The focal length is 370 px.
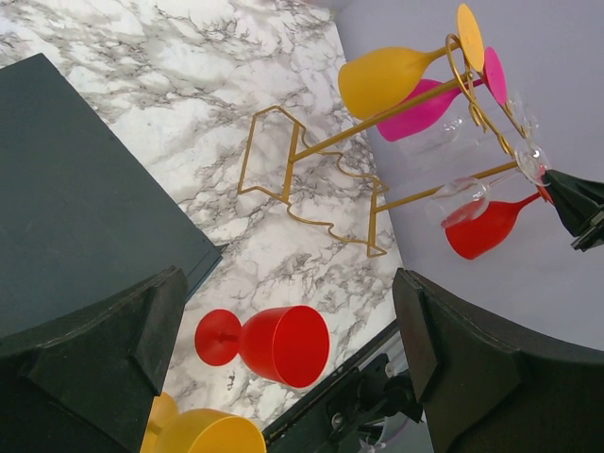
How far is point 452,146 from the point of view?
611 mm

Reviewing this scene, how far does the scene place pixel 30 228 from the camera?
0.338m

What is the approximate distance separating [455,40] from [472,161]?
414 millimetres

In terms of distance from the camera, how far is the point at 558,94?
64.7cm

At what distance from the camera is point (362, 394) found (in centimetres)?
66.6

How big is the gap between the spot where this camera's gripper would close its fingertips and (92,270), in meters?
0.302

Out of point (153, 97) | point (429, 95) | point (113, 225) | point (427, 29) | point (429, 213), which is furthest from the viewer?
point (427, 29)

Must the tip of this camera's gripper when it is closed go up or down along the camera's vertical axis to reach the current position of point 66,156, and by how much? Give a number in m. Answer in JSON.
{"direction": "up", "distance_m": 0.094}

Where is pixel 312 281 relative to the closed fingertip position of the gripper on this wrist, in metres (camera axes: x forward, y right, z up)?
(0.508, 0.021, -0.071)

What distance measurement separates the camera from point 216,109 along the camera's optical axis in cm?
56.8

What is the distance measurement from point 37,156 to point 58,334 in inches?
13.80

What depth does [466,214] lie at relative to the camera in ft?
1.873

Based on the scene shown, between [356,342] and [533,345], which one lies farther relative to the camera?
[356,342]

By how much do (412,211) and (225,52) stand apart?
0.531m

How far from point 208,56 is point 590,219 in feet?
1.880

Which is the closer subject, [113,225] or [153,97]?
[113,225]

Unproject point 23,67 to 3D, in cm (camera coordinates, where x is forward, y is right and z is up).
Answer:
(35.4, -27.3, 15.8)

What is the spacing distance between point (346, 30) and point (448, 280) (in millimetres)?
637

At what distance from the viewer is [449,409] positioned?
0.316 feet

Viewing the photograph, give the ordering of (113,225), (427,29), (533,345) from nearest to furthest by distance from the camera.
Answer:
(533,345), (113,225), (427,29)

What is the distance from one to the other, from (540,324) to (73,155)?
848 mm

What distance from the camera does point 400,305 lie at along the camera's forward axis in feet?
0.479

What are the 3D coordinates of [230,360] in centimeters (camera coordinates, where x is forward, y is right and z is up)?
(51.3, -10.3, -18.1)

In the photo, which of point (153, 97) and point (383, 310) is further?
point (383, 310)

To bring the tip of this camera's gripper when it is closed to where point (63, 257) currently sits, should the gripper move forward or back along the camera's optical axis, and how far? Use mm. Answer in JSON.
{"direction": "forward", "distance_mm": 204}

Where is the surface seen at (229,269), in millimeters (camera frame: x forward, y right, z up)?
(537, -109, -55)

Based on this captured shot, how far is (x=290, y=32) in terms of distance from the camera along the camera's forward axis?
0.729 metres
